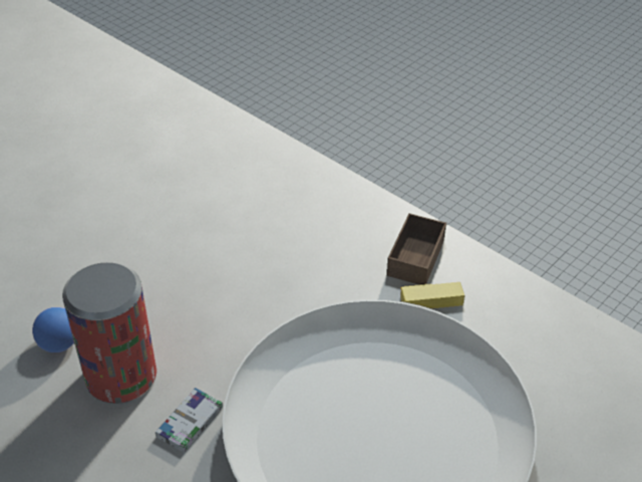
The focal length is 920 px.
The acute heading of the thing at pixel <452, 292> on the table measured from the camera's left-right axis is 8 deg.
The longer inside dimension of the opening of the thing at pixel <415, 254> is 2.8 inches.
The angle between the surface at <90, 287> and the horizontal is 0 deg.
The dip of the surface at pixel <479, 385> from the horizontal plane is 28 deg.
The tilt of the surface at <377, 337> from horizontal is 27 deg.
